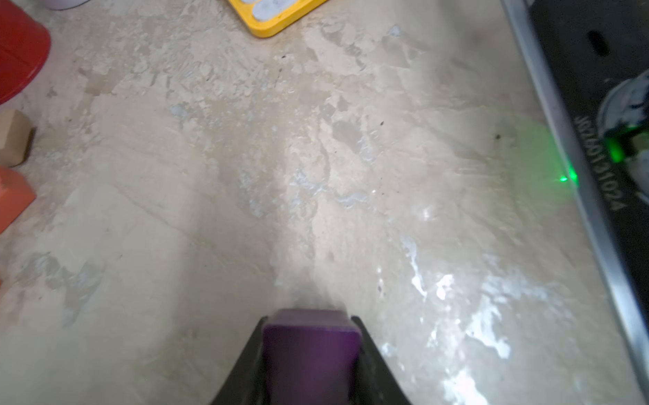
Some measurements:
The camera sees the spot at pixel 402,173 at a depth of 11.9 centimetres.
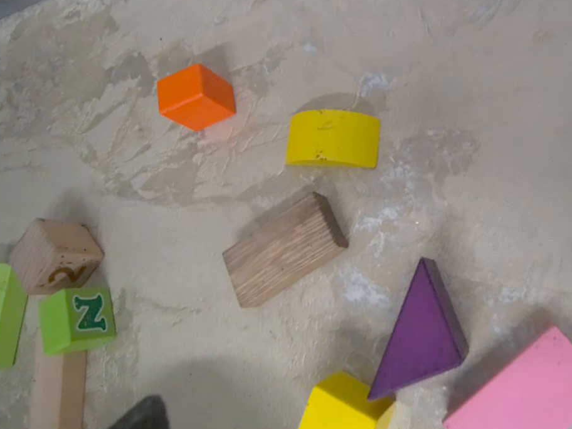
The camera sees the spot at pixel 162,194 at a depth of 28.5 centimetres.
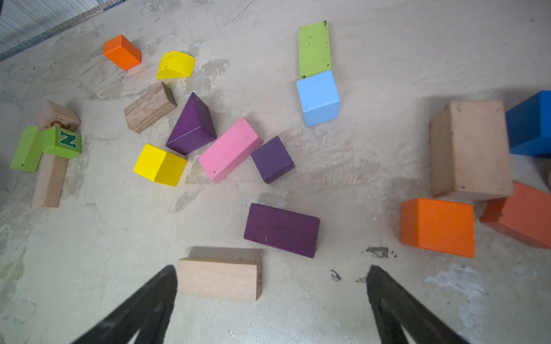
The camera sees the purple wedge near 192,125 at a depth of 19.0 centimetres.
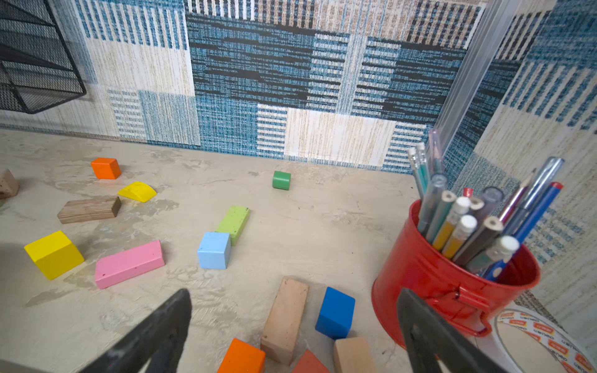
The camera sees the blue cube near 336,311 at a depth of 20.1 centimetres.
